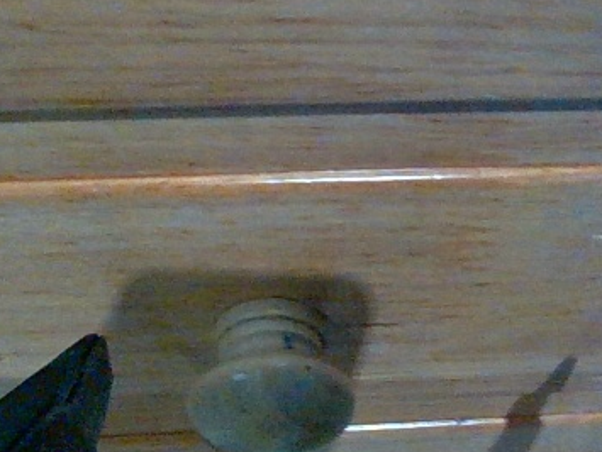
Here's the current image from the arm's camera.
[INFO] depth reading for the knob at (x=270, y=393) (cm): 9.6
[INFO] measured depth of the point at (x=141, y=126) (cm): 8.1
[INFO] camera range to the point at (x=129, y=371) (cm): 11.7
